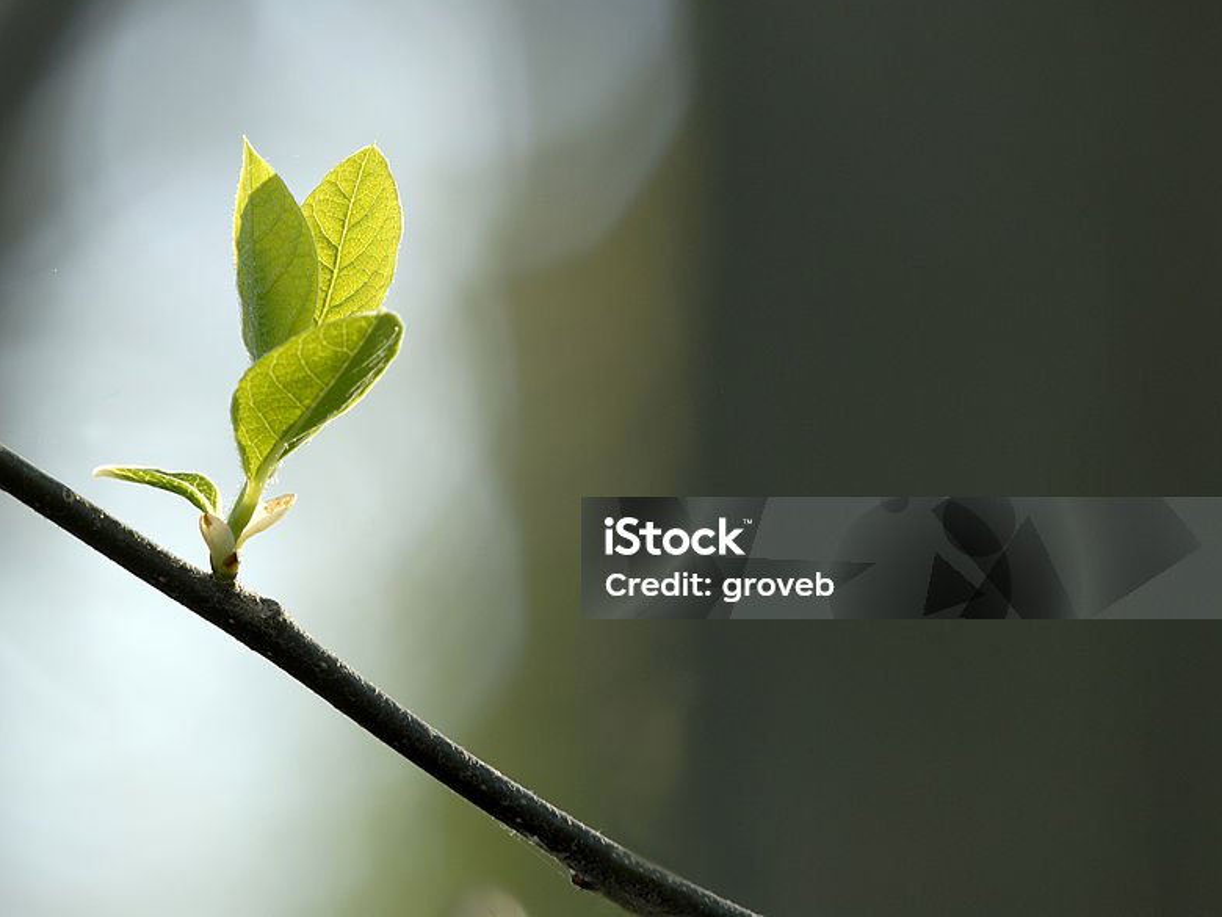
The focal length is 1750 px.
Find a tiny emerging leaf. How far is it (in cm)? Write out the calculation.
Location: (271, 257)
Endpoints: (249, 141), (279, 342)
Span in the image = sqrt((279 - 249)**2 + (342 - 141)**2) = 203 px
Physical span ~ 2.4 cm
Distance from the camera = focal length * physical span / span in the image = 1750 * 2.4 / 203 = 20.7 cm
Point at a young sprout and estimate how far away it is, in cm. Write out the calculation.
Location: (296, 331)
Endpoints: (213, 576), (370, 146)
Span in the image = sqrt((370 - 213)**2 + (576 - 146)**2) = 458 px
Physical span ~ 5.4 cm
Distance from the camera = focal length * physical span / span in the image = 1750 * 5.4 / 458 = 20.6 cm
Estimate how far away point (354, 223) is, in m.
0.219
